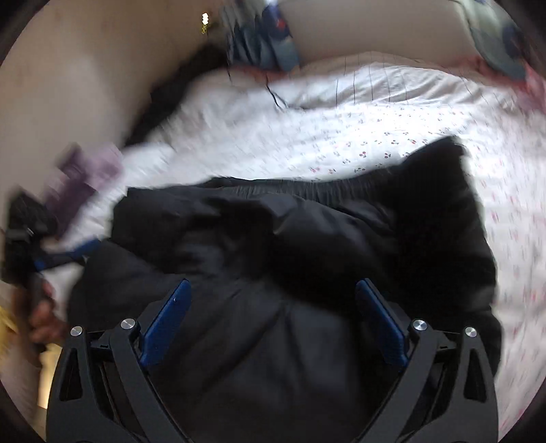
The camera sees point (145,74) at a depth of 739 millimetres.
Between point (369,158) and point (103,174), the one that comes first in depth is point (369,158).
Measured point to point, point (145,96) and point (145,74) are 141 millimetres apart.
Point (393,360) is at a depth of 61 millimetres.
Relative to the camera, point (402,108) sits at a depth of 405 millimetres.
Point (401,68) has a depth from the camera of 467 millimetres.
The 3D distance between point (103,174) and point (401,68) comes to 970 millimetres.
